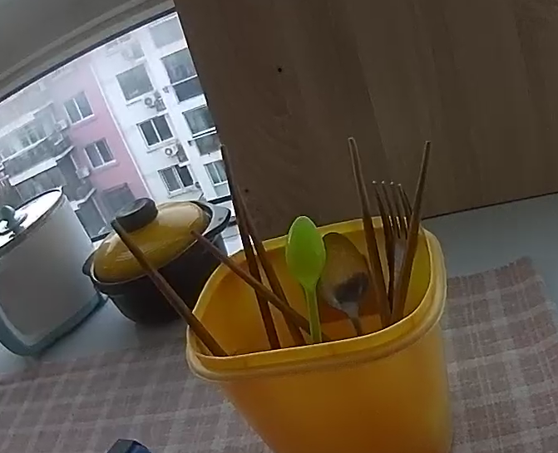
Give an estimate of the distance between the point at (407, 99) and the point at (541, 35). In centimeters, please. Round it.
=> 16 centimeters
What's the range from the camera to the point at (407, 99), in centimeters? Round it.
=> 52 centimeters
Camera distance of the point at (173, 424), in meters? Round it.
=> 0.43 meters
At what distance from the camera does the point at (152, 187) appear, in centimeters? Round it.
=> 77 centimeters
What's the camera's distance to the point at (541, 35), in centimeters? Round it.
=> 46 centimeters
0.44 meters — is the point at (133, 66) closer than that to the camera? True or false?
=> false
